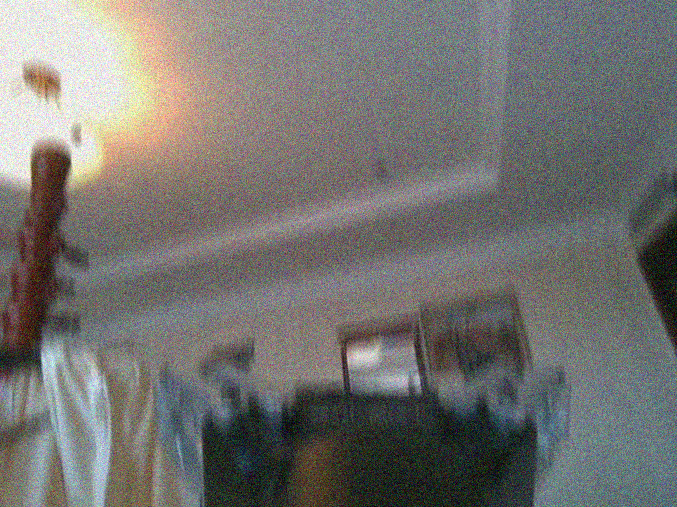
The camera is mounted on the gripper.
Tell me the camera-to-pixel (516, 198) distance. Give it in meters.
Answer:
The depth is 3.06 meters.
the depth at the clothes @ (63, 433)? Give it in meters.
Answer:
0.59 meters from the camera.
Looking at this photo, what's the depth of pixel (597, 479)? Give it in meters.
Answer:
Looks like 2.88 meters.
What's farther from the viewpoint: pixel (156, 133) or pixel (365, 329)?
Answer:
It's pixel (365, 329).
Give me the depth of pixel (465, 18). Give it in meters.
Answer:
Maybe 1.77 meters.
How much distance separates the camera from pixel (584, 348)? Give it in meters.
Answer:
Close to 3.19 meters.
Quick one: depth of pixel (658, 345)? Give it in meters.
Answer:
About 3.04 meters from the camera.
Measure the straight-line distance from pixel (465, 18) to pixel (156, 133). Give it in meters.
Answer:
roughly 1.64 meters
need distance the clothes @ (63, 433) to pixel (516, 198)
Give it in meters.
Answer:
The distance is about 3.10 meters.
